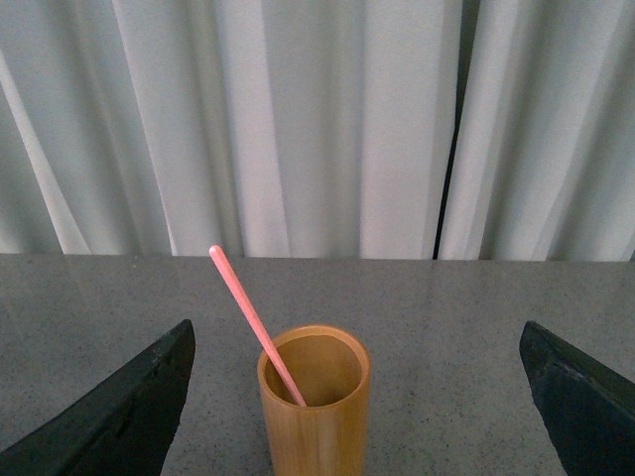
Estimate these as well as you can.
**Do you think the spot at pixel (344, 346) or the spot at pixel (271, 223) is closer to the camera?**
spot at pixel (344, 346)

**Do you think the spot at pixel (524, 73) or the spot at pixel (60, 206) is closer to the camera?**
spot at pixel (524, 73)

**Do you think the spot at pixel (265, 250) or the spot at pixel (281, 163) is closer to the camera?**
spot at pixel (281, 163)

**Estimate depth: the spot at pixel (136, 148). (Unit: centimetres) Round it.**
62

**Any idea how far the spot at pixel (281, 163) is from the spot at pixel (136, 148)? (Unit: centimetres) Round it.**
24

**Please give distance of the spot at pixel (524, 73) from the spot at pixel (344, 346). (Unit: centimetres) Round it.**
46

